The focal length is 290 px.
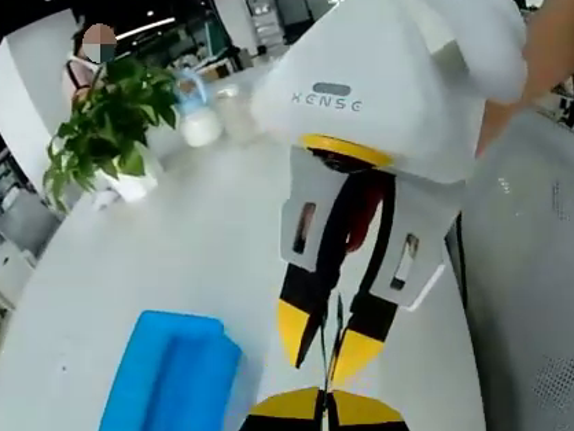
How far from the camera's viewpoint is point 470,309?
22.5 centimetres

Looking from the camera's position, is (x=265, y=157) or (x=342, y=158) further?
(x=265, y=157)

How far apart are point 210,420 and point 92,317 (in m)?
0.349

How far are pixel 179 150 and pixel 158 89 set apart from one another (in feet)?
0.881

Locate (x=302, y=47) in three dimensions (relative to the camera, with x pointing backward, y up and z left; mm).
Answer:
(-73, 48, -3)

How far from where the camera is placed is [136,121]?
0.559m

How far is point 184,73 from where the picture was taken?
0.646 m

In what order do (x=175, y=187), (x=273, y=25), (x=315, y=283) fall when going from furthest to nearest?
(x=273, y=25)
(x=175, y=187)
(x=315, y=283)

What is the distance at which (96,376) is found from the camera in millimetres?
318

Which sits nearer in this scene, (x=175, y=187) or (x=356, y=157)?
(x=356, y=157)

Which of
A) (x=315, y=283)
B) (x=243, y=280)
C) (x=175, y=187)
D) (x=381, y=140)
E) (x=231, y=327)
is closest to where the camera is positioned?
(x=381, y=140)

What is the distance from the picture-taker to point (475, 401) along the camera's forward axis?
162 mm

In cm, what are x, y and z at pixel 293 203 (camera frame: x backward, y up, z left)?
(-15.5, 0.6, -0.3)

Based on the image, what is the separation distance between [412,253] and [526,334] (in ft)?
0.589

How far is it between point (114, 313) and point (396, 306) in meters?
0.447

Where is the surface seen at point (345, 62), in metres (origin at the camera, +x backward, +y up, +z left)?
(-0.068, 0.041, -0.014)

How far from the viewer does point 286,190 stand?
46.4 cm

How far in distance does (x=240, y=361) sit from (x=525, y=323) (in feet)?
0.937

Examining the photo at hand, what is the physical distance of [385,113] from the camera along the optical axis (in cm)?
6.7

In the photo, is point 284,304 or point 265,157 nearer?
point 284,304

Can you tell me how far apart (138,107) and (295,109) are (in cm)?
59.9

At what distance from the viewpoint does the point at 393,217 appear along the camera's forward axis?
0.432 feet

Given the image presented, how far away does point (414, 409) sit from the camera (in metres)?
0.181
